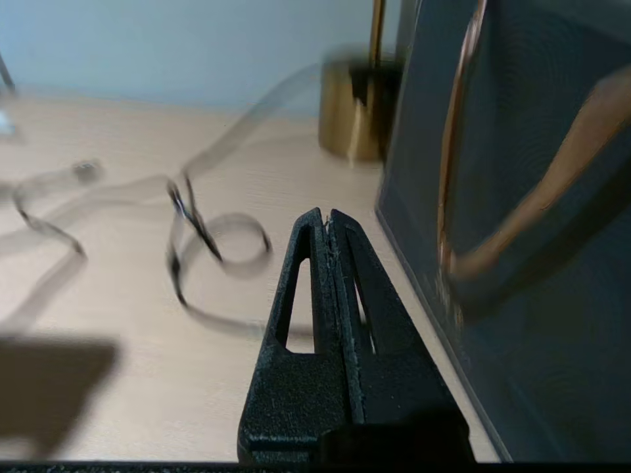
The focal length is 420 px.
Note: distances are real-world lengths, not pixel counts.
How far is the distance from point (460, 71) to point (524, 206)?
0.098 meters

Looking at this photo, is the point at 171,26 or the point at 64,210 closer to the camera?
the point at 64,210

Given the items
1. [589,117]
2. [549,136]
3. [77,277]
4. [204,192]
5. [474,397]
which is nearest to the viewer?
[589,117]

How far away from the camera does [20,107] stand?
0.586m

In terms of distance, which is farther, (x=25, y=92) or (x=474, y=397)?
(x=25, y=92)

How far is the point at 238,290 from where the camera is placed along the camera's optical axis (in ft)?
1.211

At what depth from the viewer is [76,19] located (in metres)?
0.557

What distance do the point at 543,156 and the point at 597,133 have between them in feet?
0.190

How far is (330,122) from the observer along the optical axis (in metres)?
0.522

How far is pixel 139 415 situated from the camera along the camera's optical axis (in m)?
0.283

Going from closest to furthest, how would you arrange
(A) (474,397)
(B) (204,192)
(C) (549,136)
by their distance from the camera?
1. (C) (549,136)
2. (A) (474,397)
3. (B) (204,192)

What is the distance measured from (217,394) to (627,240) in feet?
0.830

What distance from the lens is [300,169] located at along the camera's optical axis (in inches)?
20.03

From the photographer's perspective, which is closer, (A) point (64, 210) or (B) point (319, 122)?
(A) point (64, 210)

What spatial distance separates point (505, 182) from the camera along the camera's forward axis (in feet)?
0.805

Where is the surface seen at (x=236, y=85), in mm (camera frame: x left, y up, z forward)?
(112, 215, 603)

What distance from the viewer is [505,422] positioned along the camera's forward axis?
0.276m

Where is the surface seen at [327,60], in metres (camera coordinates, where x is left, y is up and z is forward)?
(-0.015, 0.234, 0.569)

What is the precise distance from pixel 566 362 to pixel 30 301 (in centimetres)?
38.6

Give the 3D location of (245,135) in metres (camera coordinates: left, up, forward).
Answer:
(0.093, 0.135, 0.563)

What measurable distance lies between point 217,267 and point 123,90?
393 millimetres

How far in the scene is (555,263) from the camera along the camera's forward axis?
22.1cm

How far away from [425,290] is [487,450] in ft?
0.402
